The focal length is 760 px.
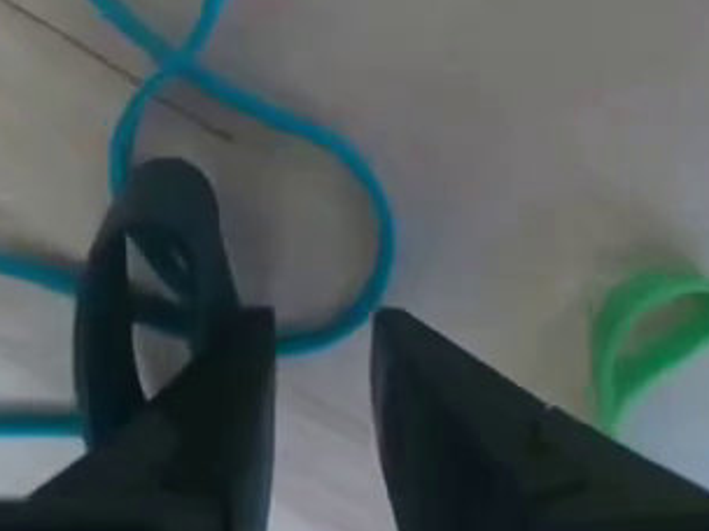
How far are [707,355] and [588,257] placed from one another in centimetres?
2.8

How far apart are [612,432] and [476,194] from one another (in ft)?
0.149

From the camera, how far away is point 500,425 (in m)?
0.071

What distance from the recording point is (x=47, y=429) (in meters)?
0.118

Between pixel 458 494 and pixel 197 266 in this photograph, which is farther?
pixel 197 266

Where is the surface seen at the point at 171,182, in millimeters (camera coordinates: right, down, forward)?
(-24, -11, 96)

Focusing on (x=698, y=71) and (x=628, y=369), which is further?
(x=628, y=369)

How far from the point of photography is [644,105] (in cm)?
10.2

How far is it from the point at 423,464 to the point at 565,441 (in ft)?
0.058

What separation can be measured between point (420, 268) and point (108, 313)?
0.146ft

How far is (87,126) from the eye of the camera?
95 mm

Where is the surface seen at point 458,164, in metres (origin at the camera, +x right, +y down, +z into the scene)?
(0.014, -0.014, 0.104)

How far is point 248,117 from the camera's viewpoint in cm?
9.7

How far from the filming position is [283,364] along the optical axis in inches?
4.63

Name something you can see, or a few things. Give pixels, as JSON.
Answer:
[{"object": "black band", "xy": [145, 257]}]

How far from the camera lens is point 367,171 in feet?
0.332

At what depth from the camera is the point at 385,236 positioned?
0.349ft

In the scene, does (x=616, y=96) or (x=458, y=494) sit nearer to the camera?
(x=458, y=494)
